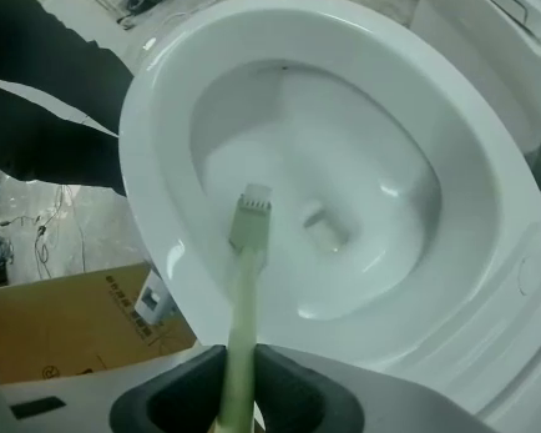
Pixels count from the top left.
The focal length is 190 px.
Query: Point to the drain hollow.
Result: (327, 230)
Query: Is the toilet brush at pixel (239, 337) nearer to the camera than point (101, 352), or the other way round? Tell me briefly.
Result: The toilet brush at pixel (239, 337) is closest.
